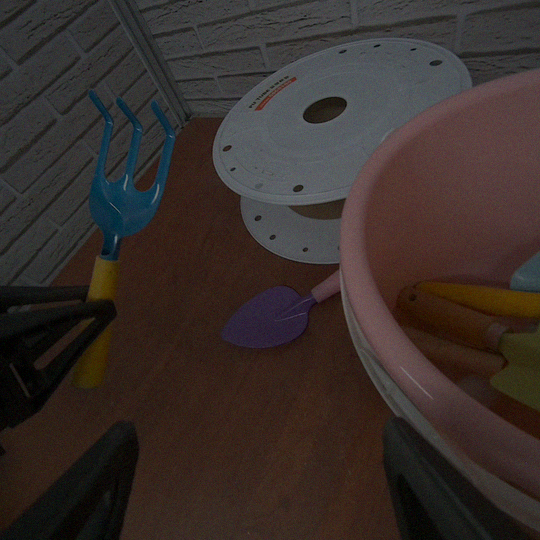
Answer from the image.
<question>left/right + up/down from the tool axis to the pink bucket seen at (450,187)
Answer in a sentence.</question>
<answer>Slide 13.9 cm right and 3.6 cm up.</answer>
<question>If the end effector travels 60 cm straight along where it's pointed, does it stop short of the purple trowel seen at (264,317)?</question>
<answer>No</answer>
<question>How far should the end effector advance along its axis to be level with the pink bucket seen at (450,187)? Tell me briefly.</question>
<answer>Roughly 16.2 cm ahead of the tips.</answer>
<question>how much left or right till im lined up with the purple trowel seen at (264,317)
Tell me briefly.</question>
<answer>Probably 0.2 cm right.</answer>
